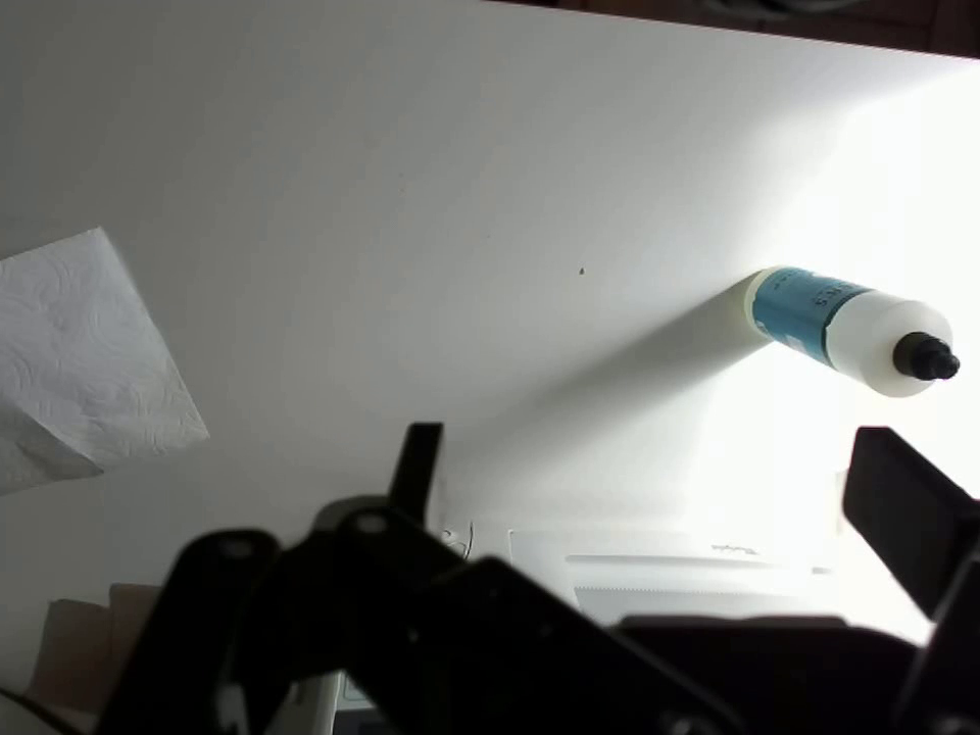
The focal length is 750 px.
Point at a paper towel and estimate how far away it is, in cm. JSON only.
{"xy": [12, 384], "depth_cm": 56.1}
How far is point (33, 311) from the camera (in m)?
0.551
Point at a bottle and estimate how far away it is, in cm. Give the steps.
Position in the image: (870, 333)
Edge pixels: (841, 371), (864, 287)
Apparent span = √((864 − 841)² + (371 − 287)²) = 87 px
Actual span ≈ 5.7 cm
Distance from the camera = focal length × actual span ÷ apparent span = 750 × 5.7 ÷ 87 = 49.1 cm
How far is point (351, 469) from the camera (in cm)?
61.9
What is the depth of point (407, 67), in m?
0.537
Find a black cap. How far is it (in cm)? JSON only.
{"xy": [925, 358], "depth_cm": 43.2}
